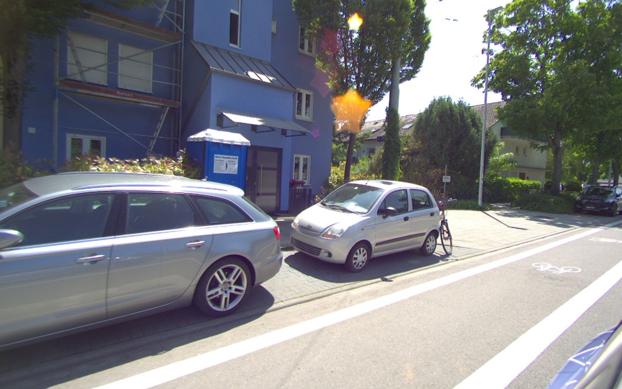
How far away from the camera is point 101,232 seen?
10.1 ft

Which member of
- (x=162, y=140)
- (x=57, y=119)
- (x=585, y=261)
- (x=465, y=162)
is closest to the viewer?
(x=585, y=261)

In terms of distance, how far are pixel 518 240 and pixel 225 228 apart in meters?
9.18

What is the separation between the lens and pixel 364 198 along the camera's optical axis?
7797mm

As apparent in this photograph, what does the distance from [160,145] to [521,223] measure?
13.7m

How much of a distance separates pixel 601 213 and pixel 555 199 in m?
2.65

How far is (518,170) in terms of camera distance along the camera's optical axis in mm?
37412

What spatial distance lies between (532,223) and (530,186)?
17972 mm

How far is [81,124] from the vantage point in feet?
31.5

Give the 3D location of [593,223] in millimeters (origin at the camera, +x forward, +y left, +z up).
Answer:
(15171, -12132, -1202)

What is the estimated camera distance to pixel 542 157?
40.0 m

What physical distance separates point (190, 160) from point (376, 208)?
184 inches

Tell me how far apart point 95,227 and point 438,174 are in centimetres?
2037

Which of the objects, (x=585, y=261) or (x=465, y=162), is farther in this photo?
(x=465, y=162)

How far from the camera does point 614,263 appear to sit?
7275 millimetres

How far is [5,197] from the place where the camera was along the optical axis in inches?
120

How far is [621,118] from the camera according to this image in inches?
864

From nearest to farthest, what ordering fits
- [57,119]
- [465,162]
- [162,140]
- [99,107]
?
[57,119] < [99,107] < [162,140] < [465,162]

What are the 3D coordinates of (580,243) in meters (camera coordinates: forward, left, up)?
(9.63, -7.32, -1.29)

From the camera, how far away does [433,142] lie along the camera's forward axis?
21.7m

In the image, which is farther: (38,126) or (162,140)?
(162,140)

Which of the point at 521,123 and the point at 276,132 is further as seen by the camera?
the point at 521,123

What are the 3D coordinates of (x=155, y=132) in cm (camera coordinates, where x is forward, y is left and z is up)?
(1038, 476, 182)
